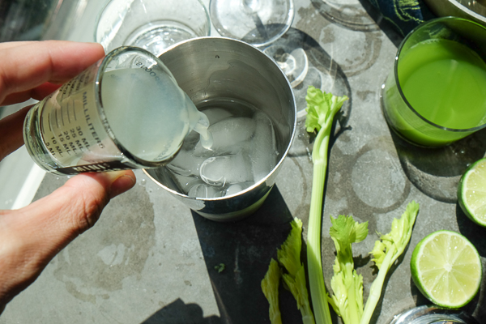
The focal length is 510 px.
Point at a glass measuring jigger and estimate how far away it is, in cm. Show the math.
Position in the image: (112, 117)
Opposite edges: (25, 139), (189, 99)
Apparent span = sqrt((189 - 25)**2 + (139 - 99)**2) = 169 px
Physical span ~ 6.7 cm
Distance = focal length * physical span / apparent span = 510 * 6.7 / 169 = 20.2 cm
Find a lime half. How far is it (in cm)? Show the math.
Position in the image: (446, 269)
Opposite edges: (430, 234), (463, 304)
Apparent span = sqrt((463 - 430)**2 + (304 - 234)**2) = 77 px
Physical span ~ 4.3 cm
Distance = focal length * physical span / apparent span = 510 * 4.3 / 77 = 28.5 cm
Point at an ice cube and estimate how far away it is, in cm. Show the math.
Position in the image: (262, 147)
Opposite edges: (261, 179), (263, 112)
Apparent span = sqrt((263 - 261)**2 + (179 - 112)**2) = 67 px
Physical span ~ 3.6 cm
Distance = focal length * physical span / apparent span = 510 * 3.6 / 67 = 27.4 cm
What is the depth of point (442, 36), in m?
0.29
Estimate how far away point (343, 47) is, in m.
0.32
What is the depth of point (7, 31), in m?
0.32
